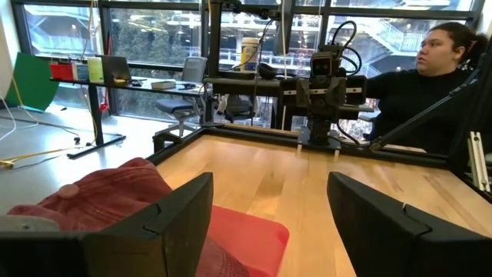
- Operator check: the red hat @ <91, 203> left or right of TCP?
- left
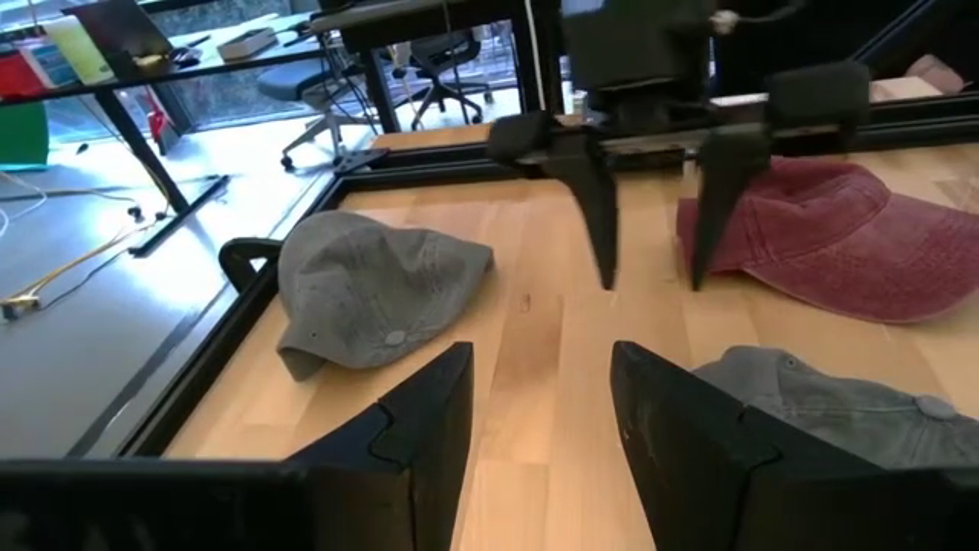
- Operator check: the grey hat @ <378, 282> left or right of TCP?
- left
